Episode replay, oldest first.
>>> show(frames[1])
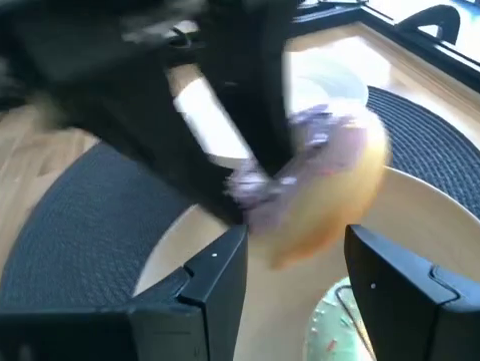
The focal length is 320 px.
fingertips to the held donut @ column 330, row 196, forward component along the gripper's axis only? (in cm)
Approx. 1.1 cm.
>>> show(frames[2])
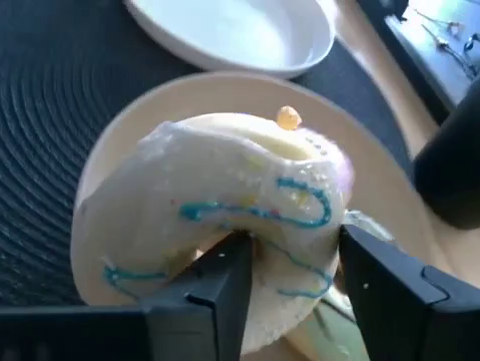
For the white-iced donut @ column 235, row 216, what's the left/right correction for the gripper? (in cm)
Left 2.0 cm.
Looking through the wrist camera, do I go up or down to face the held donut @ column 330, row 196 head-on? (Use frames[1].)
Up.
